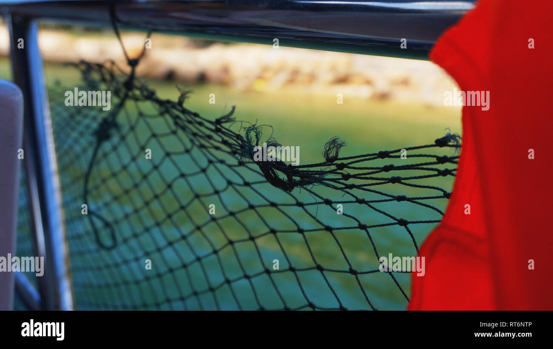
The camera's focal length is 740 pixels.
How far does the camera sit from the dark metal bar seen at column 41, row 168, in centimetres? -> 105 centimetres
